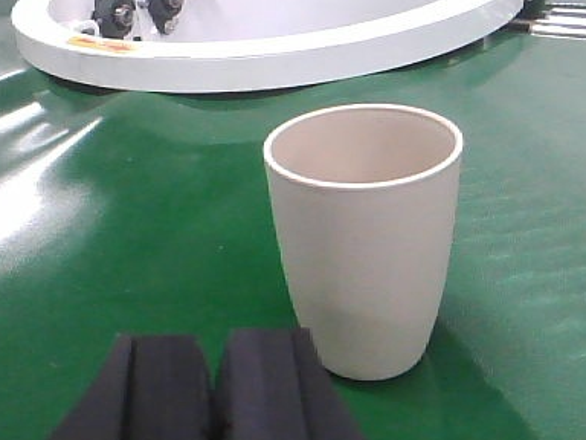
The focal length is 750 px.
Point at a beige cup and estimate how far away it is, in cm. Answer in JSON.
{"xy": [365, 236], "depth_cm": 28.0}
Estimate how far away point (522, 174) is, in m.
0.463
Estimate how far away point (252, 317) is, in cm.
37.3
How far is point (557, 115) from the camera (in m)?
0.531
